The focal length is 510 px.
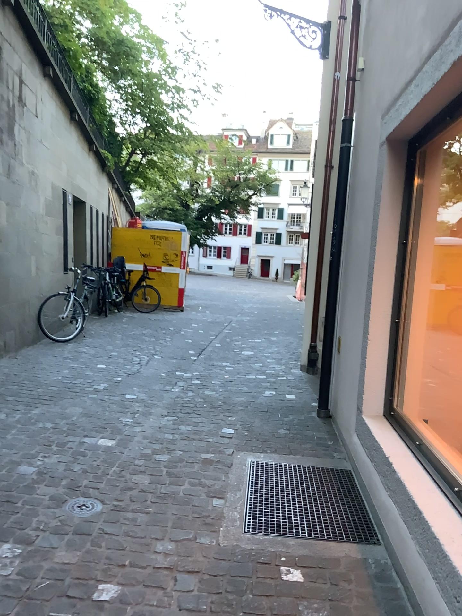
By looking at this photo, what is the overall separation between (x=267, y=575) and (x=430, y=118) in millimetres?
2299

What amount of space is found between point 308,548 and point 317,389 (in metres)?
2.55

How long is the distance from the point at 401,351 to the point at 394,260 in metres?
0.56

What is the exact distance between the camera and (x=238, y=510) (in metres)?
2.64

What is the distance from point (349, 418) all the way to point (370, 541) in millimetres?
1271

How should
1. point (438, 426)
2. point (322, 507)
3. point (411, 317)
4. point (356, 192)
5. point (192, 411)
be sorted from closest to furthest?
point (322, 507)
point (438, 426)
point (411, 317)
point (356, 192)
point (192, 411)

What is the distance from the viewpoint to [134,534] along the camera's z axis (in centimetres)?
234

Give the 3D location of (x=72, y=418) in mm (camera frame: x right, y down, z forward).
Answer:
(-1185, 881, 3850)

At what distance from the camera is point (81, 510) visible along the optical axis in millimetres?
2516

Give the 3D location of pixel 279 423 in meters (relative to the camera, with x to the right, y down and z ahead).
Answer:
(0.40, 0.99, 4.16)

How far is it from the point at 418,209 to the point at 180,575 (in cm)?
235

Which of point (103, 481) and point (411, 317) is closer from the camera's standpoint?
point (103, 481)

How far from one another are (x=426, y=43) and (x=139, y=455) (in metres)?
2.75

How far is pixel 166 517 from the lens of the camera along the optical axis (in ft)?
8.24

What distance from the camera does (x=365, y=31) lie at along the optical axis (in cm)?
402

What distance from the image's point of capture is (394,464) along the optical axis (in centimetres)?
237

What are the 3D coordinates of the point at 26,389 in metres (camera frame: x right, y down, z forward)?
(-1.76, 0.77, 4.45)

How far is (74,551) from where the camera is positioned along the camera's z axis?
218 cm

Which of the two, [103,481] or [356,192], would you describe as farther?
[356,192]

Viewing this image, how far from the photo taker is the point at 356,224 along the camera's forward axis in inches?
153

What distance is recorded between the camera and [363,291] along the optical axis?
3529mm

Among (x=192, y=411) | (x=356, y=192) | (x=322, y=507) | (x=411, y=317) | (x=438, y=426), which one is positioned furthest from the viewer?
(x=192, y=411)
